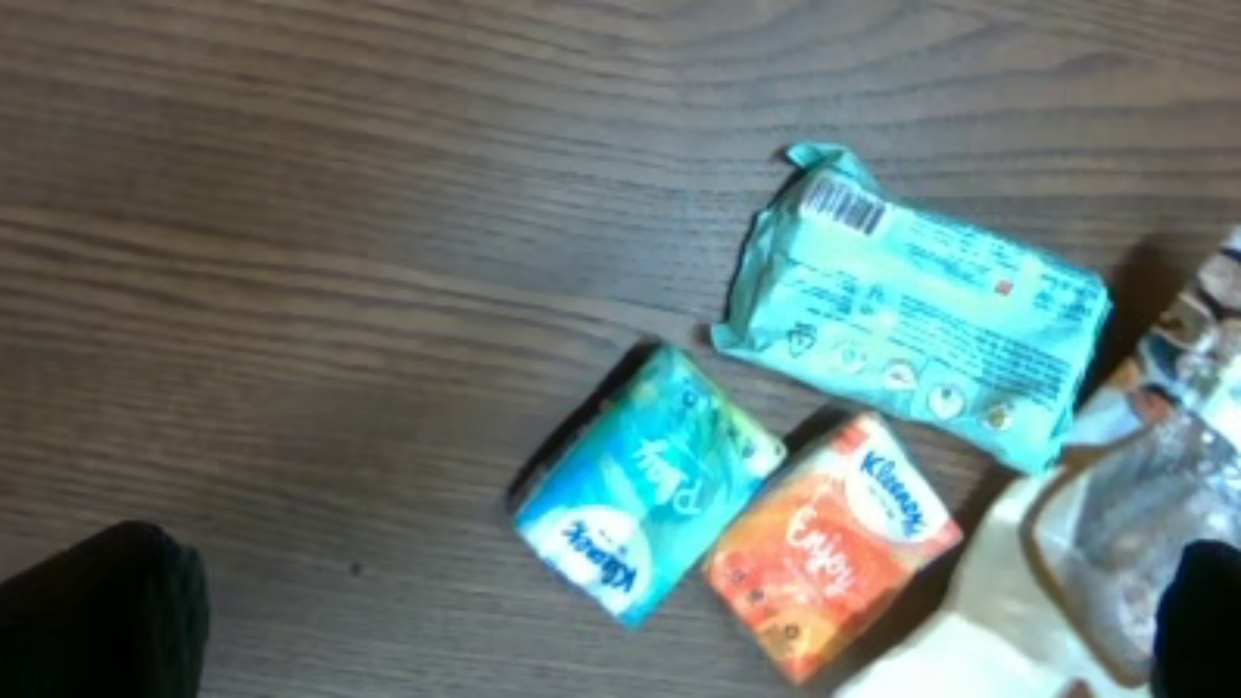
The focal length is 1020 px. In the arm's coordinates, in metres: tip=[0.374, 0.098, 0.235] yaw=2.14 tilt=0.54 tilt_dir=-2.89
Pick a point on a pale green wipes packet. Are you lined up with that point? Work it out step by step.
Pale green wipes packet: pixel (899, 306)
Going straight down, the gripper lands at: (533, 367)
Offset right in the image ≈ 0.116 m
Offset up in the image ≈ 0.020 m
Image right, in the arm's axes = (cos(yaw), sin(yaw)) = (cos(2.14), sin(2.14)) = (-0.539, 0.842)
Image up, in the arm's axes = (-sin(yaw), cos(yaw)) = (-0.842, -0.539)
Move = offset right * image right + offset up * image up = 0.116 * (-0.539, 0.842) + 0.020 * (-0.842, -0.539) = (-0.079, 0.087) m
Target = tip + move = (0.374, 0.098) + (-0.079, 0.087) = (0.295, 0.185) m
Length of the move = sqrt((-0.079)^2 + 0.087^2) = 0.118 m
Lined up (within 0.02 m)? 0.118 >= 0.02, so no
